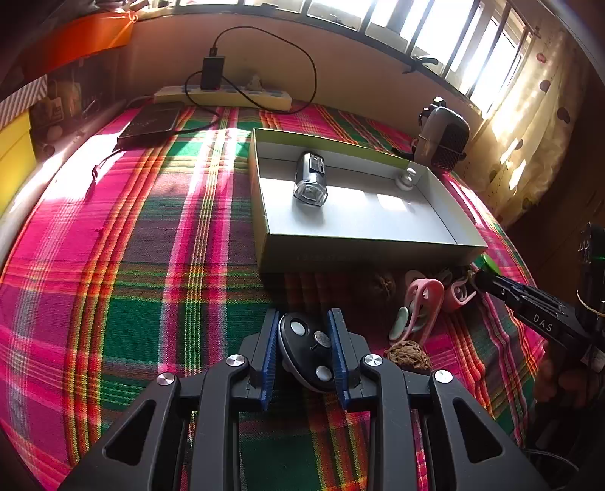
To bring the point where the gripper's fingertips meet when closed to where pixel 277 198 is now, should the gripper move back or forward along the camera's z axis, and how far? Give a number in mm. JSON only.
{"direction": "forward", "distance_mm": 64}

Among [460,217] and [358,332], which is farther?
[460,217]

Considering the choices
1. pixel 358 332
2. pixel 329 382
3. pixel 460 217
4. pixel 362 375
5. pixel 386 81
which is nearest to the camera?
pixel 362 375

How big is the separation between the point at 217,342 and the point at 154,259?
0.229 ft

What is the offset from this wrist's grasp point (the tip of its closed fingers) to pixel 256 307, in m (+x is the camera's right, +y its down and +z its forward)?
(-0.026, -0.005, 0.002)

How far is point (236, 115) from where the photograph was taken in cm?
30.9

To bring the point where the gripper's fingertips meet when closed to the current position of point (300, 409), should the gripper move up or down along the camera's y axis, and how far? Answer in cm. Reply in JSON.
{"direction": "down", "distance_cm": 4.5}

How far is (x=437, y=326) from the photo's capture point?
0.16 meters

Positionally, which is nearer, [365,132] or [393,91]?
[365,132]

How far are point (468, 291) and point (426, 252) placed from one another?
82 millimetres

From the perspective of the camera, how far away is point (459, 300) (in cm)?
16.8

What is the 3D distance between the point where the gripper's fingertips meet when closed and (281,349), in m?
0.03

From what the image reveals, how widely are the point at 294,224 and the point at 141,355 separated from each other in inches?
5.56

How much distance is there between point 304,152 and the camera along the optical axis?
22.4 centimetres

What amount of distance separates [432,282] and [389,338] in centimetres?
4.6

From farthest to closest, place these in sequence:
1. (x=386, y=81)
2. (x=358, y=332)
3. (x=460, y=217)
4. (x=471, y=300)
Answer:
(x=386, y=81) → (x=460, y=217) → (x=471, y=300) → (x=358, y=332)

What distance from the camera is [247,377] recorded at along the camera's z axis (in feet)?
0.24

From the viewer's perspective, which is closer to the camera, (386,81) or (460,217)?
(460,217)

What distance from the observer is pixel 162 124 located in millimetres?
220

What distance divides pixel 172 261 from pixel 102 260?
0.06 metres

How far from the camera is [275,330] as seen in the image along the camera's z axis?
103mm

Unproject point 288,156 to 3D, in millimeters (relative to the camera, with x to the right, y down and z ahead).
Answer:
(-15, -108, 235)

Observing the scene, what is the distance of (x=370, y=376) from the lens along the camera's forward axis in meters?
0.07

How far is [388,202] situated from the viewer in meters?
0.25

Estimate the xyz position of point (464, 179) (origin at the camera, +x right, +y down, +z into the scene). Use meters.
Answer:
(0.600, -0.286, 0.679)

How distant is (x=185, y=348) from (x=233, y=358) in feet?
0.15

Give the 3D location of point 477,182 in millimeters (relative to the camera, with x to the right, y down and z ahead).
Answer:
(630, -268, 632)
